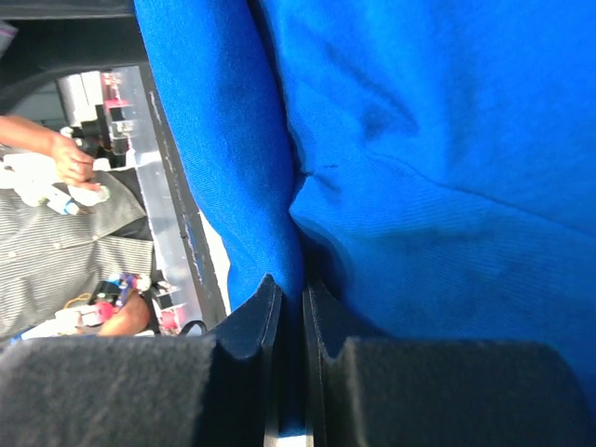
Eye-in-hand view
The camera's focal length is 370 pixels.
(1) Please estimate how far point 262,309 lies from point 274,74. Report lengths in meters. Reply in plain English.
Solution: The distance from point 262,309 to point 274,74 is 0.081 m.
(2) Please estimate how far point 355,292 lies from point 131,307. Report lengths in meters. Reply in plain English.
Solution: The distance from point 355,292 to point 131,307 is 1.004 m.
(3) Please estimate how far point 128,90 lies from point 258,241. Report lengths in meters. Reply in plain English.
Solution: The distance from point 128,90 to point 258,241 is 0.576 m.
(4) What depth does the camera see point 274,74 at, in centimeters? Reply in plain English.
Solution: In this image, the depth of point 274,74 is roughly 12.7 cm.
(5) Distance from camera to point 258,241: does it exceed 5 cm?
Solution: yes
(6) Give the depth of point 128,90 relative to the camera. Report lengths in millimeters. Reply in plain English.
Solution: Measured from the camera, point 128,90 is 584 mm away.
